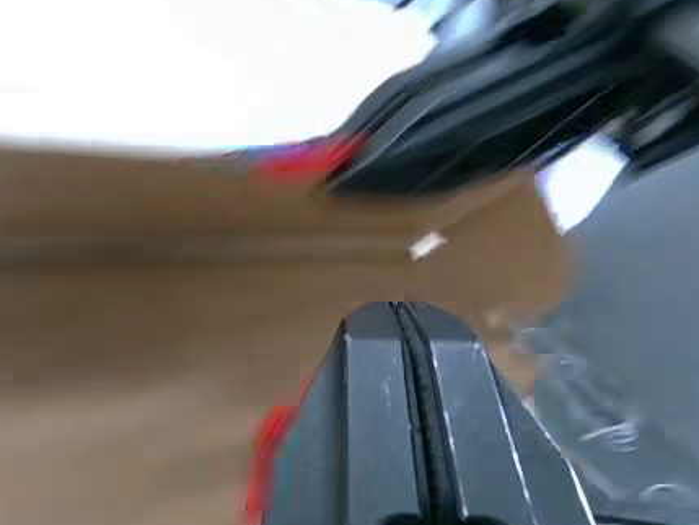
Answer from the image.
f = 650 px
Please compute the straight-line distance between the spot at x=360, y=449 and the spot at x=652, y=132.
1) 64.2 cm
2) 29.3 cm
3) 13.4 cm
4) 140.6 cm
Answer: 3
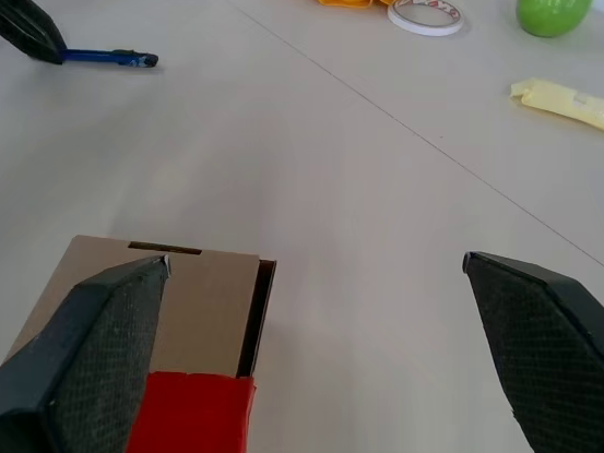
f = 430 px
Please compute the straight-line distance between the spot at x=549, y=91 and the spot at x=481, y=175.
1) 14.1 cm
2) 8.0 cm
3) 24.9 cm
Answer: 1
